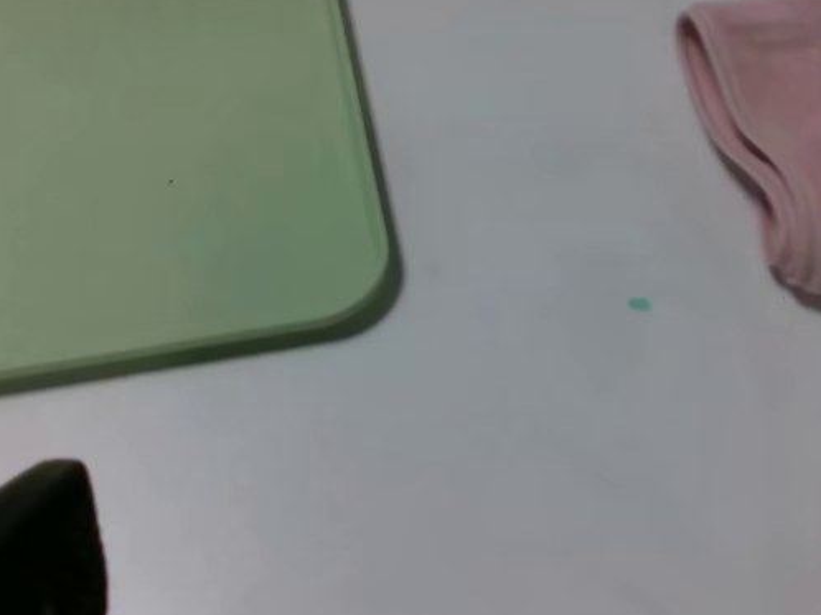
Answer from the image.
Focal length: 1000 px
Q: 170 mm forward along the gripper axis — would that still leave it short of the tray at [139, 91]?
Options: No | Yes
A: Yes
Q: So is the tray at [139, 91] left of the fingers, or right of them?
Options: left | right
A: left
